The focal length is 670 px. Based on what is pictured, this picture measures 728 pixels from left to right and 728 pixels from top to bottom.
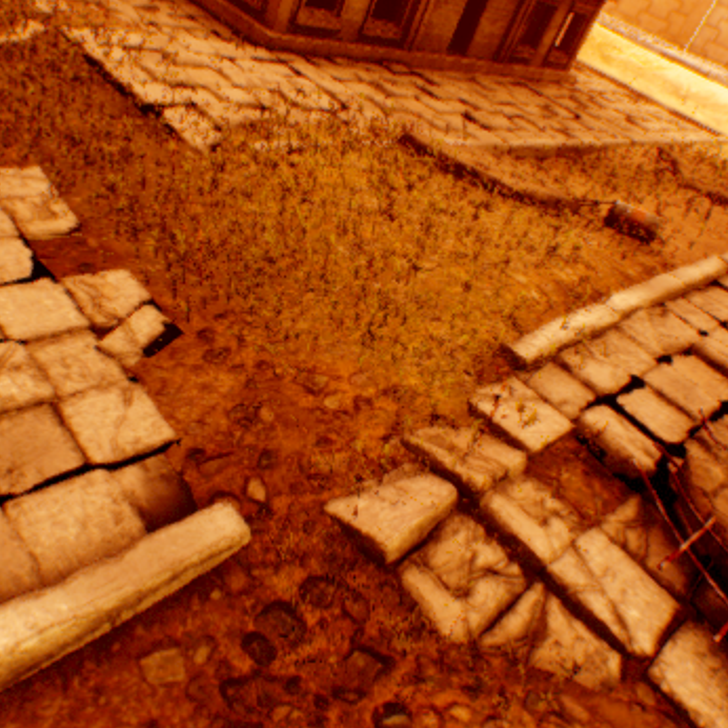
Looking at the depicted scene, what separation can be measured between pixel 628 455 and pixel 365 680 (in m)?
3.47

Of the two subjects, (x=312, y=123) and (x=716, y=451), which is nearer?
(x=716, y=451)

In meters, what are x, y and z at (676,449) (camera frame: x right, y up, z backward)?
(3.21, -0.86, -7.23)

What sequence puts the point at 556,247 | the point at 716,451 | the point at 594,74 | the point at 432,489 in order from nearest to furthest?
the point at 432,489 < the point at 716,451 < the point at 556,247 < the point at 594,74

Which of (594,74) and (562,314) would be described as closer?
(562,314)

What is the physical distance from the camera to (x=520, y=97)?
819 inches

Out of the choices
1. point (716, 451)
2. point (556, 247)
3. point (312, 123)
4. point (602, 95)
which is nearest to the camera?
point (716, 451)

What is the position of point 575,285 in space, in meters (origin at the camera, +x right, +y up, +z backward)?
(2.84, 1.09, -9.30)

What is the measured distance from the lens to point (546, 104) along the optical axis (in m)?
21.8

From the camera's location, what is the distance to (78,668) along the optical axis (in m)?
4.37

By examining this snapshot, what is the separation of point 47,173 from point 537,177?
860cm

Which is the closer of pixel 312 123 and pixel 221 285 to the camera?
pixel 221 285

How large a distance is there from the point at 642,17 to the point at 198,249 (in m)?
49.3

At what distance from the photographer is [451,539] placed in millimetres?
5431

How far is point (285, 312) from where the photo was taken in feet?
24.5

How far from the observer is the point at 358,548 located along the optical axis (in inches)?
214

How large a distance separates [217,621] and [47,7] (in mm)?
12547

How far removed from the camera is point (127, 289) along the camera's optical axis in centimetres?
724

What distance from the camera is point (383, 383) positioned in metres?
6.67

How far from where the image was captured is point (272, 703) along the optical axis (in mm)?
4547

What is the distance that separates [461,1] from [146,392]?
58.7 feet

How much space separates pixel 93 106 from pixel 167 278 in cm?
470

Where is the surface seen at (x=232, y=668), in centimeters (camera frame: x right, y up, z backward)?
(-92, -208, -467)
